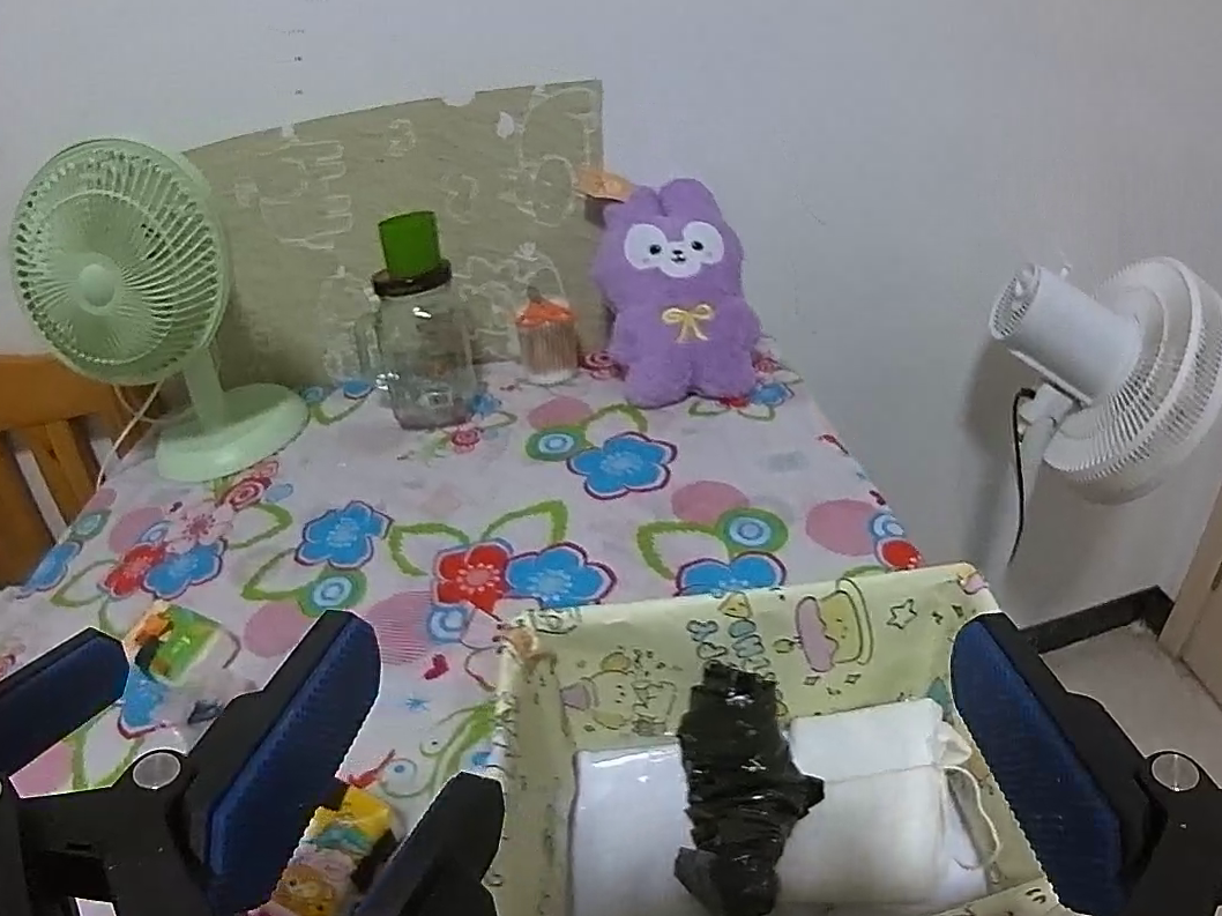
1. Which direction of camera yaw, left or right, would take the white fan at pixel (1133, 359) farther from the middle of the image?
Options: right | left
left
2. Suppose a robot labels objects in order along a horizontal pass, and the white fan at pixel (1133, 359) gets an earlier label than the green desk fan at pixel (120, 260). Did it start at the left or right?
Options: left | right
right
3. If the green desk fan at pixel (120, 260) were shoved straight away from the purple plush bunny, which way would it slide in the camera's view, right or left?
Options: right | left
left
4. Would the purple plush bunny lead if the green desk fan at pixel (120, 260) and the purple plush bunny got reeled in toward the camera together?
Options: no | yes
no
